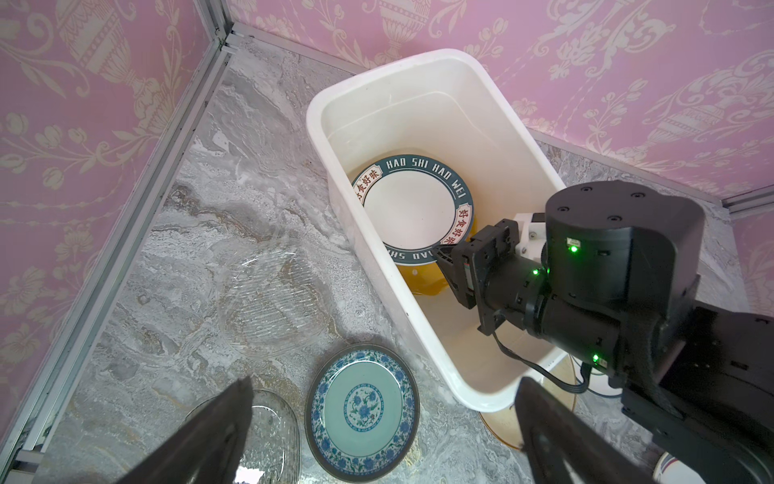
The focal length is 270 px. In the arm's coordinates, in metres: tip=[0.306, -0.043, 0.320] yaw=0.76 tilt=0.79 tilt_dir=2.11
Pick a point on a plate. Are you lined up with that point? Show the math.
Plate: pixel (361, 416)
Going straight down, the gripper lands at: (332, 344)
Gap right in the image ≈ 0.042 m
Gap up in the image ≈ -0.085 m
Image right, in the arm's axes = (cos(yaw), sin(yaw)) = (cos(0.76), sin(0.76)) = (0.725, 0.689)
Image up, in the arm's axes = (-sin(yaw), cos(yaw)) = (-0.689, 0.725)
Move = gap right × image right + gap up × image up = 0.042 × (0.725, 0.689) + (-0.085) × (-0.689, 0.725) = (0.089, -0.033) m
Goal = tip + move = (0.306, -0.043) + (0.089, -0.033) = (0.395, -0.076) m
Length of the move = √(0.089² + (-0.033)²) = 0.095 m
Lined up (within 0.02 m)? 0.095 ≥ 0.02, so no
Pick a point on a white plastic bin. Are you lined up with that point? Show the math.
White plastic bin: pixel (428, 105)
Going straight down, the gripper lands at: (332, 344)
Gap right in the image ≈ 0.110 m
Gap up in the image ≈ 0.297 m
Image right, in the arm's axes = (cos(yaw), sin(yaw)) = (cos(0.76), sin(0.76)) = (0.725, 0.689)
Image up, in the arm's axes = (-sin(yaw), cos(yaw)) = (-0.689, 0.725)
Move = gap right × image right + gap up × image up = 0.110 × (0.725, 0.689) + 0.297 × (-0.689, 0.725) = (-0.125, 0.291) m
Goal = tip + move = (0.306, -0.043) + (-0.125, 0.291) = (0.181, 0.248) m
Length of the move = √((-0.125)² + 0.291²) = 0.317 m
Lined up (within 0.02 m)? 0.317 ≥ 0.02, so no
